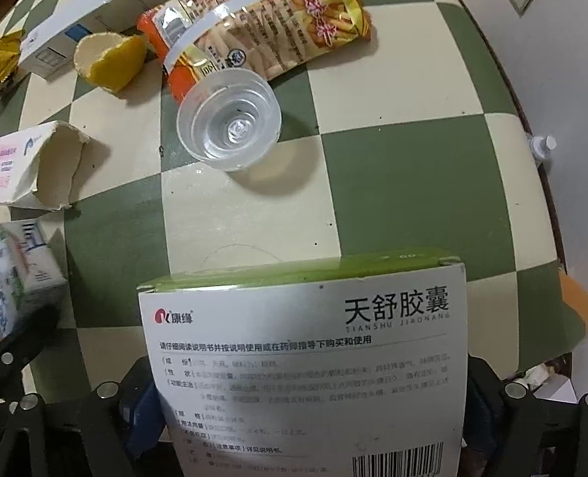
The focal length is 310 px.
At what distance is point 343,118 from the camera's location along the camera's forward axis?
13.7 centimetres

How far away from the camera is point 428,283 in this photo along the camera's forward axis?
0.221ft

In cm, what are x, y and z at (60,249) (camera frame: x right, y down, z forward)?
(-14.9, 0.6, 15.8)

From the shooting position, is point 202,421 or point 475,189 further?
point 475,189

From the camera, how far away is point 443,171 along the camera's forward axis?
130mm

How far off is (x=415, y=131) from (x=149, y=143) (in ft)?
0.45

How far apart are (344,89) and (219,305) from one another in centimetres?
11.6

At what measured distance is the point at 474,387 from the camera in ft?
0.23

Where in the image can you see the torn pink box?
(29, 169)

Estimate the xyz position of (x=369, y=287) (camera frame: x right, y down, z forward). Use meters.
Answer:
(0.017, 0.011, 0.069)

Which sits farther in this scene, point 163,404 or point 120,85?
point 120,85

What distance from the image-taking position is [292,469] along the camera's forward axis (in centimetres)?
7.0

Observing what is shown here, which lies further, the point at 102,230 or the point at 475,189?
the point at 102,230

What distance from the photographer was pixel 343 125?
5.39 inches

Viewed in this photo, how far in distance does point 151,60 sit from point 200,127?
8.1 cm

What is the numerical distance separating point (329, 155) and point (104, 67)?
0.418 feet

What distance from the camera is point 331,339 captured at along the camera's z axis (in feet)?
0.23

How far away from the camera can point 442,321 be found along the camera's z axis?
0.07 meters

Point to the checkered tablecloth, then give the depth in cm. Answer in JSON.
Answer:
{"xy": [364, 179], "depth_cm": 13.5}

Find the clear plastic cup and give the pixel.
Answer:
(228,125)
